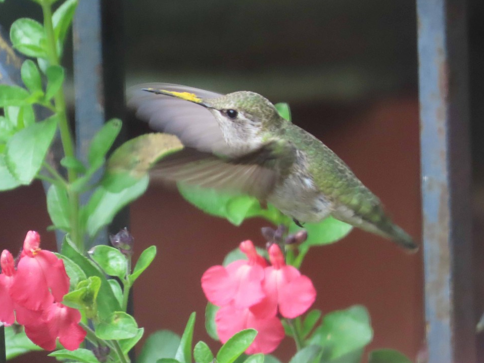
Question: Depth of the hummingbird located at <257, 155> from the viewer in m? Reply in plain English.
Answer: Roughly 0.278 m from the viewpoint.

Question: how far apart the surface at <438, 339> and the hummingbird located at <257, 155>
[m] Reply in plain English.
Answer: Around 0.075 m.

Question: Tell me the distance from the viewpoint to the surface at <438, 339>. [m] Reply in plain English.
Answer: The camera is 0.282 m from the surface at <438, 339>.

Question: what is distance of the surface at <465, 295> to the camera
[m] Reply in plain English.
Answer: Depth: 0.279 m.

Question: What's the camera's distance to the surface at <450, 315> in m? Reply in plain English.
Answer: The depth is 0.277 m.

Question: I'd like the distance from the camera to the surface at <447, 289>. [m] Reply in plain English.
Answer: It's about 0.276 m away.

